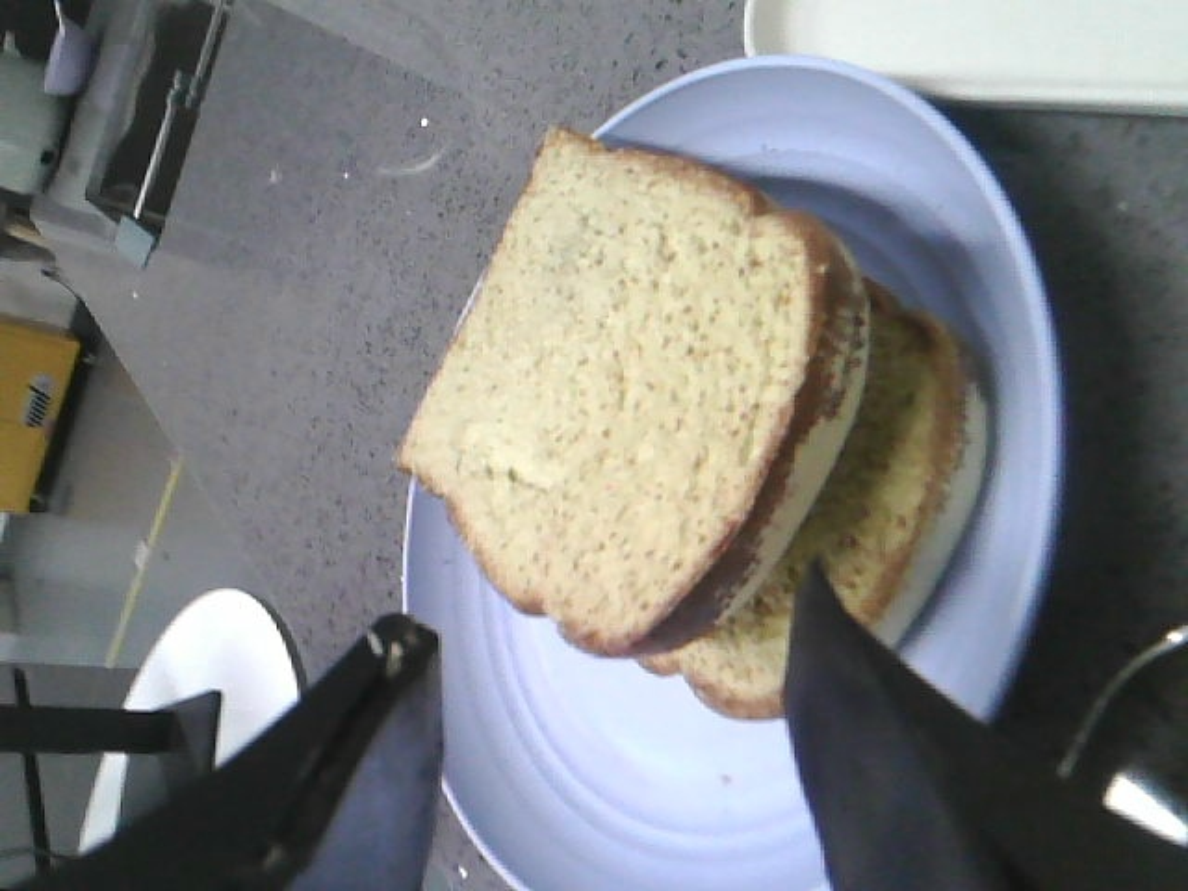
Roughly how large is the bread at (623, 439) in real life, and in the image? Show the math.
True size: about 10.3 cm
Edges: (542, 612), (743, 185)
Size in the image = sqrt((743 - 542)^2 + (612 - 185)^2) = 472 px
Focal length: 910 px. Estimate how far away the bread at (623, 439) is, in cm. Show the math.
Distance = focal length * true size / size in the image = 910 * 10.3 / 472 = 19.9 cm
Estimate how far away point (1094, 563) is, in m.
0.176
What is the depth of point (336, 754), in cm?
8.1
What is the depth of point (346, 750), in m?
0.082
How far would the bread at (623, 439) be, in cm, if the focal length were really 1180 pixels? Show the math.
Distance = focal length * true size / size in the image = 1180 * 10.3 / 472 = 25.8 cm
